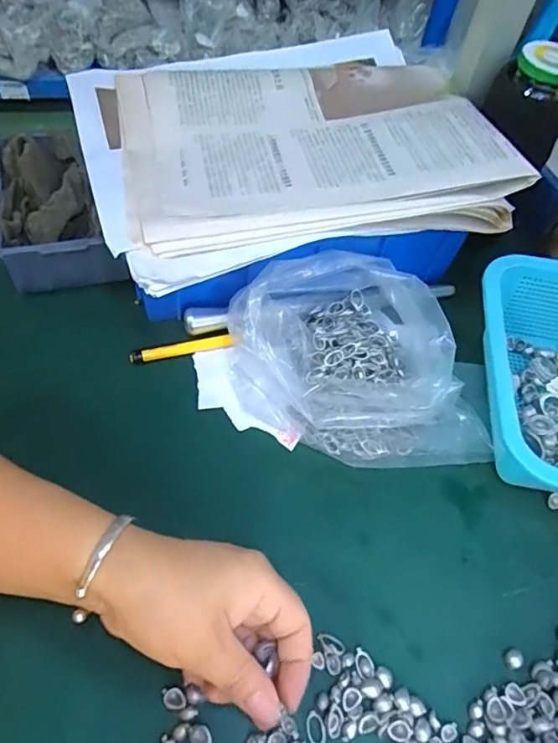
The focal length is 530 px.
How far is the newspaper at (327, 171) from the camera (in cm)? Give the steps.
Edge pixels: (125, 203), (538, 171)
Actual size ~ 31.7 cm
Apparent size = sqrt((538 - 125)**2 + (203 - 171)**2) = 414 px
Distance from the camera = focal length * actual size / apparent size = 530 * 31.7 / 414 = 40.6 cm
